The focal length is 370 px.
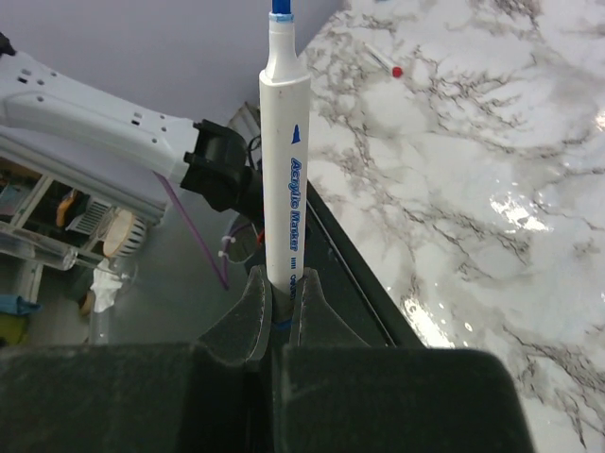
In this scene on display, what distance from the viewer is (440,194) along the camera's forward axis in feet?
1.197

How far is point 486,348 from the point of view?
28.5cm

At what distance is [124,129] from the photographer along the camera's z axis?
1.267 ft

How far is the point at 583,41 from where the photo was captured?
0.328 metres

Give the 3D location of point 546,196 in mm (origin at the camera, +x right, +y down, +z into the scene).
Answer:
(196, -26, 298)

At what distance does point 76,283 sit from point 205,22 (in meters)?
2.765

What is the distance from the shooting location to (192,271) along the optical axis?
0.619m

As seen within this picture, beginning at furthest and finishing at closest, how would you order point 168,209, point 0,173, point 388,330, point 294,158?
point 0,173, point 168,209, point 388,330, point 294,158

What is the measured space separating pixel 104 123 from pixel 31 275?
7.493 feet

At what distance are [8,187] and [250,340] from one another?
269.2 cm

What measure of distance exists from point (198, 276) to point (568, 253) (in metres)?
0.496

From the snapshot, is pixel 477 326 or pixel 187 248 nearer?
pixel 477 326

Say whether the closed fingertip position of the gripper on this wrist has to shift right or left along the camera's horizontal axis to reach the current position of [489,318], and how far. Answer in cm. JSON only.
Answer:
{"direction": "right", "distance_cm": 15.2}

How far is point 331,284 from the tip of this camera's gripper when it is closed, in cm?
27.0

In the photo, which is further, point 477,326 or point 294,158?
point 477,326

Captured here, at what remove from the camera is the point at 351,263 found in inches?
16.01

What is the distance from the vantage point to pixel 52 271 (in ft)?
9.011

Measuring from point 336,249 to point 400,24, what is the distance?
0.332 metres

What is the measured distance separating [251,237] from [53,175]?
1.289ft

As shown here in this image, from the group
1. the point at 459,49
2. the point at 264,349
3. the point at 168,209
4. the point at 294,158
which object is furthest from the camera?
the point at 168,209

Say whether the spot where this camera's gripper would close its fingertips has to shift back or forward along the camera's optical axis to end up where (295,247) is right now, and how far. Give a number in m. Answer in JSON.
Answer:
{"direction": "back", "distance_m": 0.031}

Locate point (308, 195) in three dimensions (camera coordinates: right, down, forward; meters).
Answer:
(0.005, -0.044, 0.498)

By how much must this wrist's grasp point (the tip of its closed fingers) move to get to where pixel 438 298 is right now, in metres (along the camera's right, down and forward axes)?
(0.123, 0.042, 0.177)

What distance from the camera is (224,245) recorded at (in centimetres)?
57.9

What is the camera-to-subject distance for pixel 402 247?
0.370 meters

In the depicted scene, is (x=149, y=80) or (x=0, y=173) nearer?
(x=149, y=80)

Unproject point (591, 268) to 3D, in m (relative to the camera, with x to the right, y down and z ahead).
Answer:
(0.203, 0.028, 0.260)
